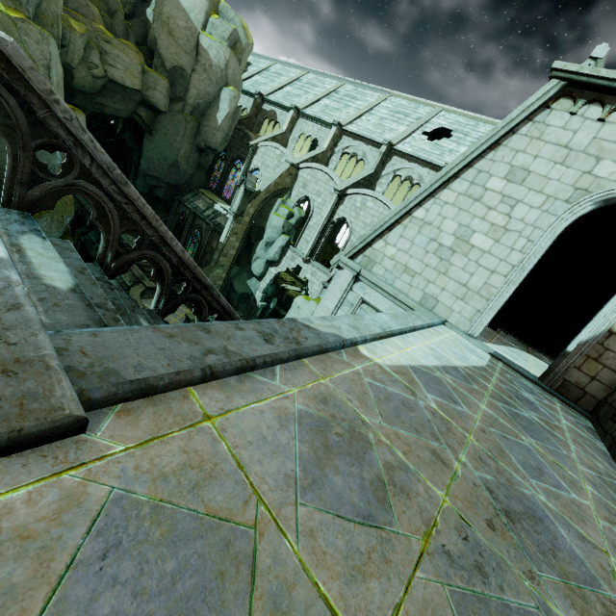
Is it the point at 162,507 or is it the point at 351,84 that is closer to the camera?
the point at 162,507

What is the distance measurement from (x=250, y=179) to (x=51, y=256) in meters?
25.3

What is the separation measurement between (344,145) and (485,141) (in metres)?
24.5

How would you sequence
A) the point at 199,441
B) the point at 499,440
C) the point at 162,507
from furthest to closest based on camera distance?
the point at 499,440
the point at 199,441
the point at 162,507

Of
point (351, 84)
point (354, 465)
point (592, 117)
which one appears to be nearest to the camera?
point (354, 465)

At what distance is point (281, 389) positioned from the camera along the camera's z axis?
2.29m

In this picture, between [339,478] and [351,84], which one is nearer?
[339,478]

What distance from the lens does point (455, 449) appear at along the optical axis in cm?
275

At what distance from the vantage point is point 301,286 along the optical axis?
1777 inches

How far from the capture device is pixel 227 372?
208 cm

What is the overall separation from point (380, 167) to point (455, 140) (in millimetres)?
6457

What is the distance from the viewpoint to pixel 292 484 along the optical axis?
162 cm

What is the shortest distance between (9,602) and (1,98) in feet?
11.1

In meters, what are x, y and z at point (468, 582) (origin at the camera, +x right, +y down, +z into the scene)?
(0.84, 1.43, 1.61)

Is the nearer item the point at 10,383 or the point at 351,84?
the point at 10,383

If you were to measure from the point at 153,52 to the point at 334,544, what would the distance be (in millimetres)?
36817

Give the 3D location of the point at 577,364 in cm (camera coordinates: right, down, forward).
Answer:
(598, 125, 682)

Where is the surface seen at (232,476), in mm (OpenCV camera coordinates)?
(-366, 818, 1492)

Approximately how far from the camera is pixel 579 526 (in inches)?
103

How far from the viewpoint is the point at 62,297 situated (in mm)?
2119

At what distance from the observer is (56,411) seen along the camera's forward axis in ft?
4.11

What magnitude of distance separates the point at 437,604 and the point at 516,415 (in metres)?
3.80

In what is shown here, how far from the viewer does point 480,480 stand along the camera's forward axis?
2.50 meters
